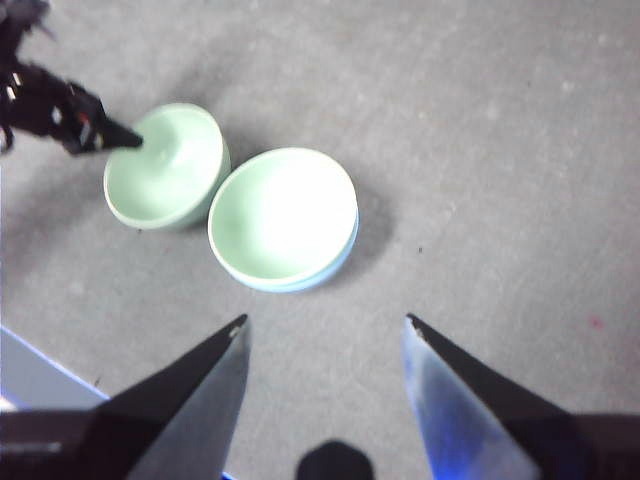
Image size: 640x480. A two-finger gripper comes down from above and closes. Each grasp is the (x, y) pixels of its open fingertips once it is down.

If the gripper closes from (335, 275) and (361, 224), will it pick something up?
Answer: No

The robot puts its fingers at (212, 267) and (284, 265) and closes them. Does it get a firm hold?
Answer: No

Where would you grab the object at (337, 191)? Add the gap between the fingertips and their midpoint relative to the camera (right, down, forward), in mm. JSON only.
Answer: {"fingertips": [[213, 264], [288, 226]], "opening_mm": 80, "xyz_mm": [-74, 6, 430]}

